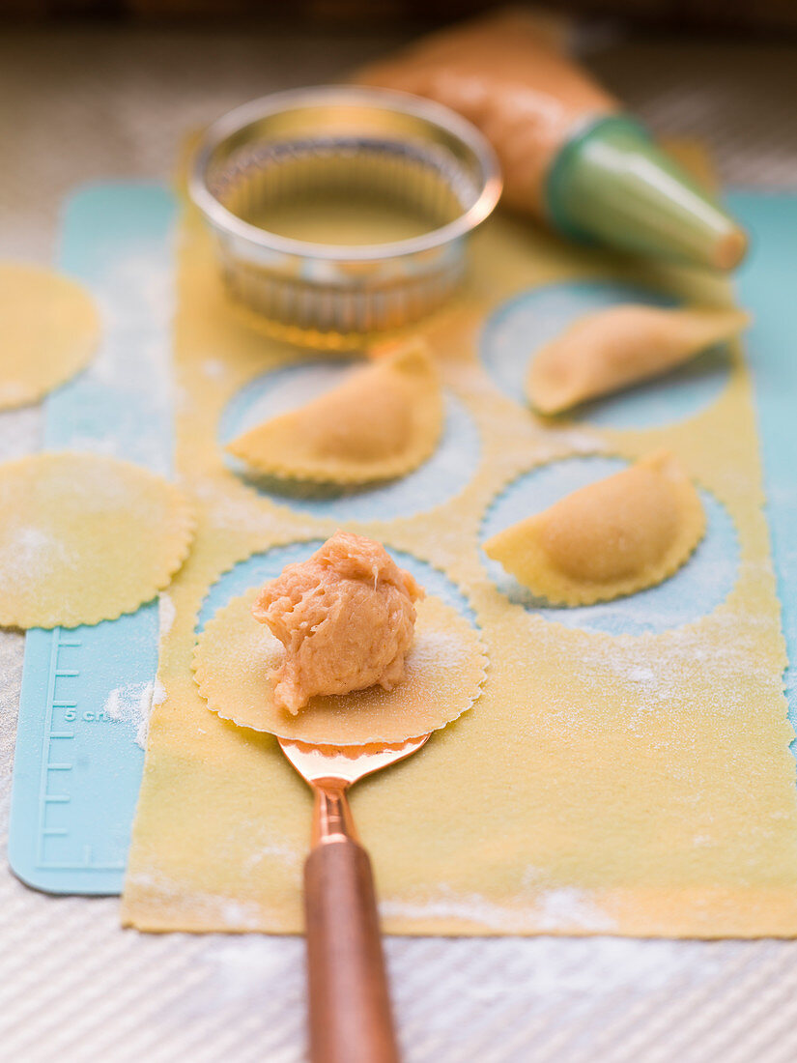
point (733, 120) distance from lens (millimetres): 581
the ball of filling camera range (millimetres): 396
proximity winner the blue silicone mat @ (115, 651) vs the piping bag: blue silicone mat
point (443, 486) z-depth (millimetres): 460
